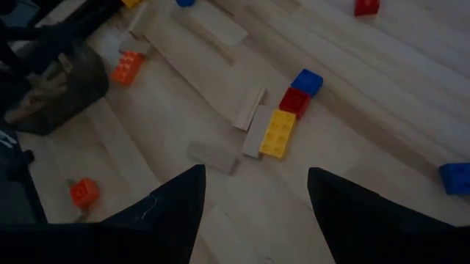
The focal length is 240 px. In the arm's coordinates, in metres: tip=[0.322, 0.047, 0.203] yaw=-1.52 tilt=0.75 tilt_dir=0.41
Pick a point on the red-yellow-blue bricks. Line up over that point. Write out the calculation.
Red-yellow-blue bricks: pixel (289, 116)
Spot straight below the gripper: (298, 201)
Offset right in the picture ≈ 0.000 m
Offset up in the picture ≈ 0.109 m
Picture right, in the arm's axes = (cos(yaw), sin(yaw)) = (cos(-1.52), sin(-1.52)) = (0.051, -0.999)
Picture up, in the arm's axes = (-sin(yaw), cos(yaw)) = (0.999, 0.051)
Move = offset right · picture right + offset up · picture up = 0.000 · (0.051, -0.999) + 0.109 · (0.999, 0.051) = (0.109, 0.006) m
New position = tip + move = (0.322, 0.047) + (0.109, 0.006) = (0.431, 0.053) m
Length of the move = √(0.109² + 0.006²) = 0.109 m
Lined up before the move (within 0.02 m)? 0.109 ≥ 0.02, so no
